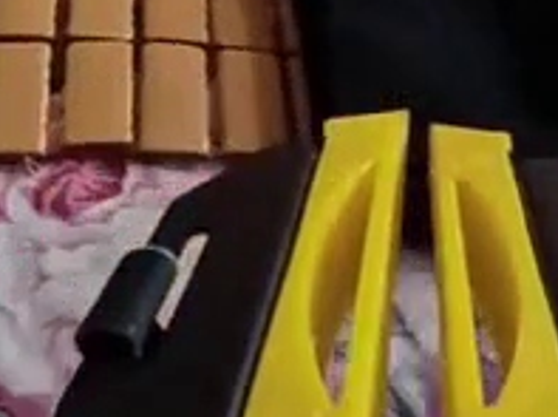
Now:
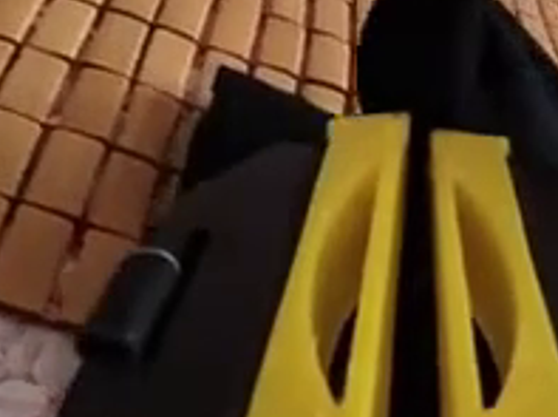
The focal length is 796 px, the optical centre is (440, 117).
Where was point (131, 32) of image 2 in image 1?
out of view
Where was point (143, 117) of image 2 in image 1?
out of view
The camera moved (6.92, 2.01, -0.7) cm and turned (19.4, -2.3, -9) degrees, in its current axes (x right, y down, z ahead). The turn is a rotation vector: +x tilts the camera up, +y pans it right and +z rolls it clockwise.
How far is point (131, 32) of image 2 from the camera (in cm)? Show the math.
In image 1: out of view, so can't triangulate
Depth ≈ 41.3 cm
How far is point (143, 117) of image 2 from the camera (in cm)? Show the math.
In image 1: out of view, so can't triangulate
Depth ≈ 37.4 cm
